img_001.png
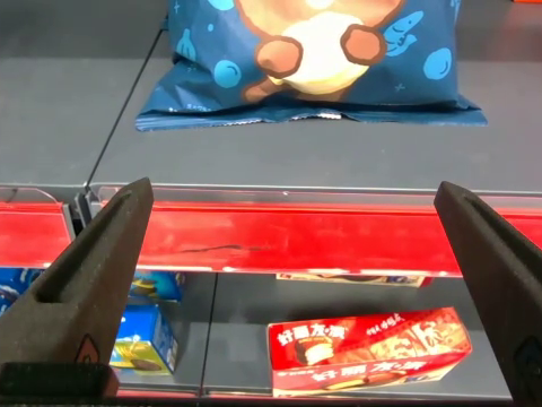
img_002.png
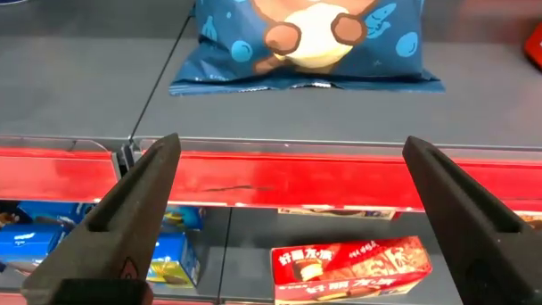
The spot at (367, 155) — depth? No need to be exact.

19 cm

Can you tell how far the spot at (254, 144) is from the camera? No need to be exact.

19 cm

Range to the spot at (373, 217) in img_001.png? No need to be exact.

19 cm

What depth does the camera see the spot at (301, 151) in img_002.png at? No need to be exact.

19 cm

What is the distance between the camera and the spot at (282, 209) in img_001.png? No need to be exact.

19 cm

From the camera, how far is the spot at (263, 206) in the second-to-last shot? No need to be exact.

19 cm

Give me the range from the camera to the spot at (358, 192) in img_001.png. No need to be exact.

19 cm

